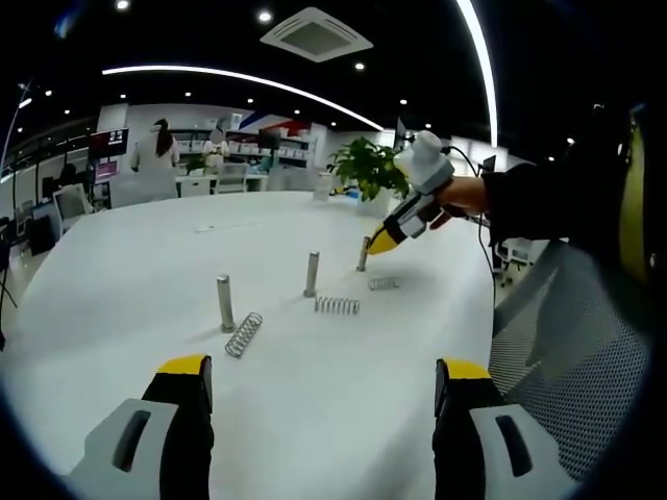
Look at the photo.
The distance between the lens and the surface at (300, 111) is 5.5 m.
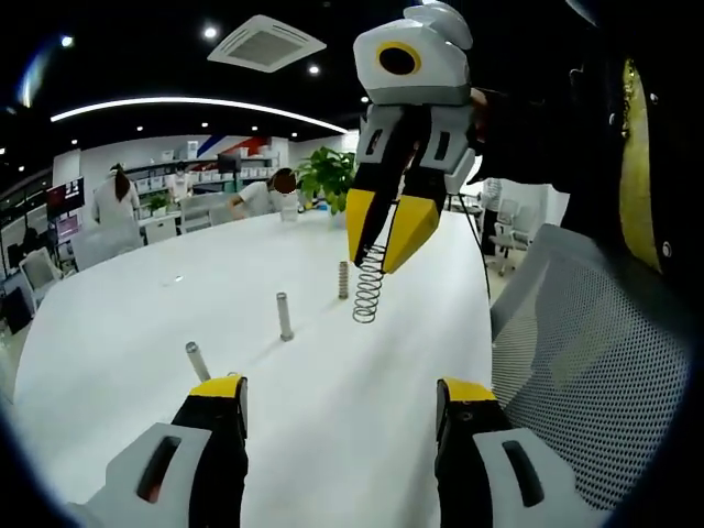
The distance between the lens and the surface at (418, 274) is 0.5 m.
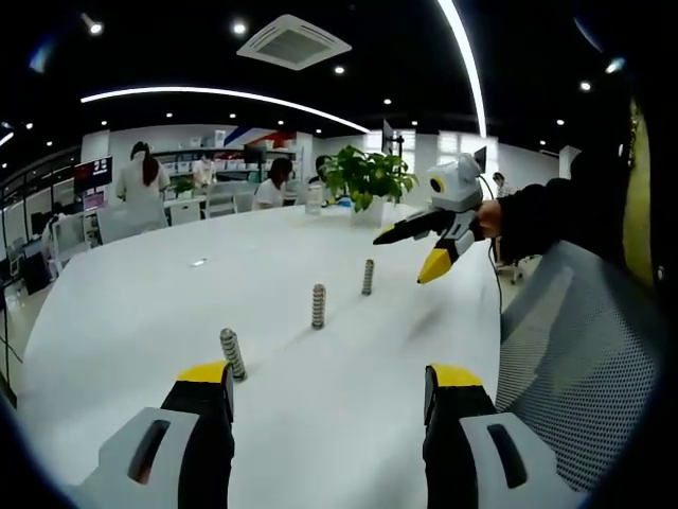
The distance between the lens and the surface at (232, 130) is 4.8 m.
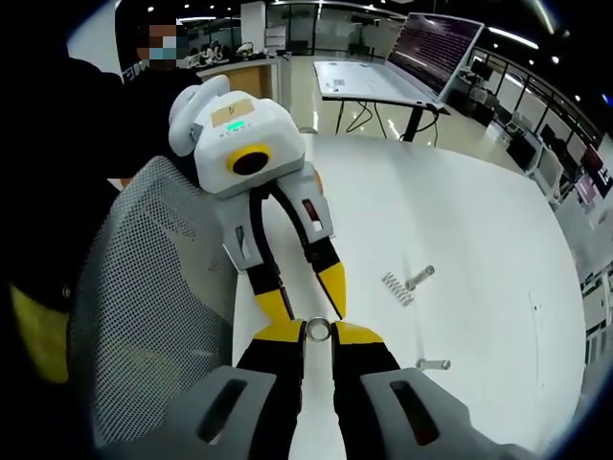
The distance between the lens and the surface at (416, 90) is 0.3 m.
